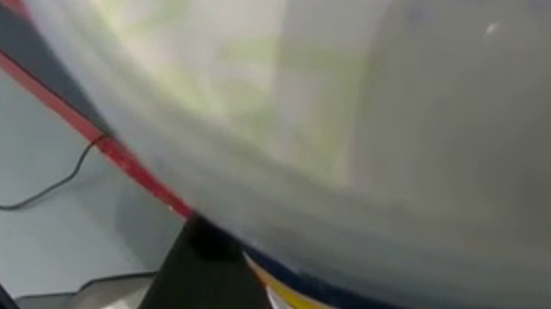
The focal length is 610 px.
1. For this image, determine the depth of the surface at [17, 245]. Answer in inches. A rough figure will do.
Close to 53 inches.
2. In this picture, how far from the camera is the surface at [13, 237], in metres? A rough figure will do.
Somewhere near 1.35 metres.
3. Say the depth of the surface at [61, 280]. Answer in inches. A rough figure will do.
Estimated at 51 inches.
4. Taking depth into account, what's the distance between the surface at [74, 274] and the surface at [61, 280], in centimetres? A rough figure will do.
Straight line: 3 centimetres.
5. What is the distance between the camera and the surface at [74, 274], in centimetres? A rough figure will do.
Its depth is about 130 centimetres.
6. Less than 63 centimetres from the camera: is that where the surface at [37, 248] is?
No
